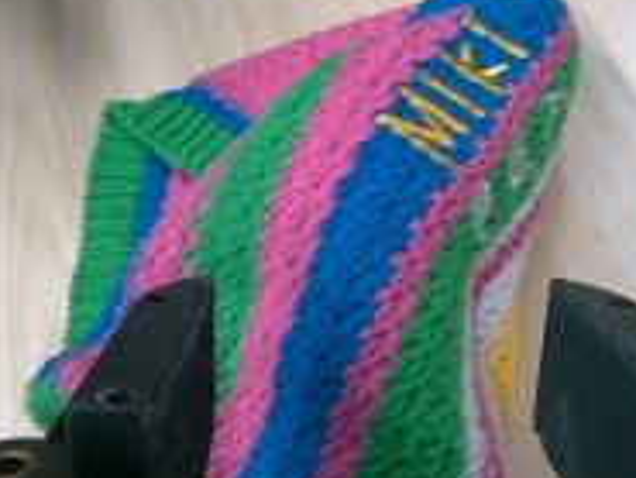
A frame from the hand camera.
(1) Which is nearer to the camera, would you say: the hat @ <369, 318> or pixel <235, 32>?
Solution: The hat @ <369, 318>
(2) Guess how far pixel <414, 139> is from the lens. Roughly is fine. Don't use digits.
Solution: Fourteen centimetres
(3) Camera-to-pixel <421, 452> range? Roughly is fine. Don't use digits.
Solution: Thirteen centimetres
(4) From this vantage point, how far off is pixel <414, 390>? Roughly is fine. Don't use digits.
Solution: Thirteen centimetres
